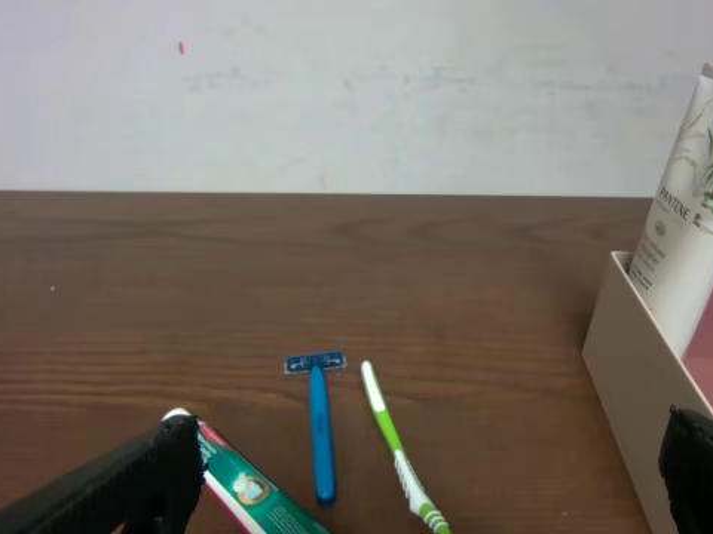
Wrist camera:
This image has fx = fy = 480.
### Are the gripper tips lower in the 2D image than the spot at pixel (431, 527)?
no

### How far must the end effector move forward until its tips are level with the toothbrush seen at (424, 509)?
around 3.8 in

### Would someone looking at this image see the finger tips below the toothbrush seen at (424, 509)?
no

